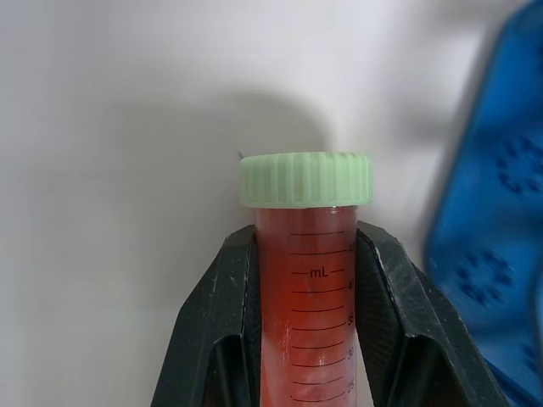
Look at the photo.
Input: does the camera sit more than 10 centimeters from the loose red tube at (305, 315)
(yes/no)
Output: no
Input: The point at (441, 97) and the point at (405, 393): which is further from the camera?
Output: the point at (441, 97)
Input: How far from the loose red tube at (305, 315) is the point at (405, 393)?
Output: 2.7 centimeters
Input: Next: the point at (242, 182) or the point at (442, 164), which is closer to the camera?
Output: the point at (242, 182)
